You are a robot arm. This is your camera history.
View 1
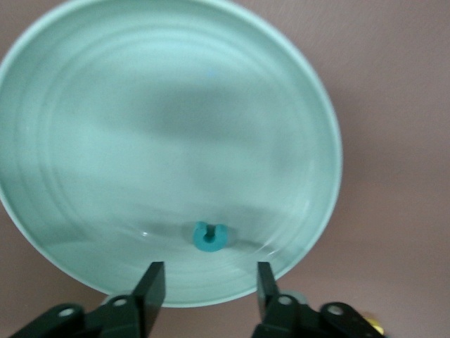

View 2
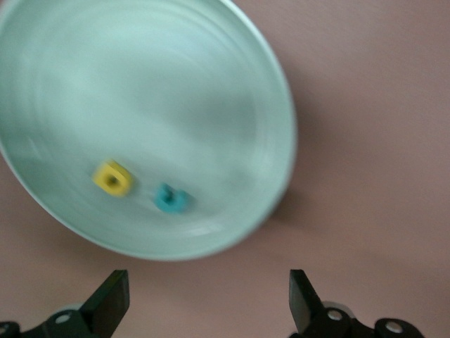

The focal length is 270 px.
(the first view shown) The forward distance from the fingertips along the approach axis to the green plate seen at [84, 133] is 0.9 cm.
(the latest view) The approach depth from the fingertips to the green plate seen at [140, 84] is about 2.9 cm.
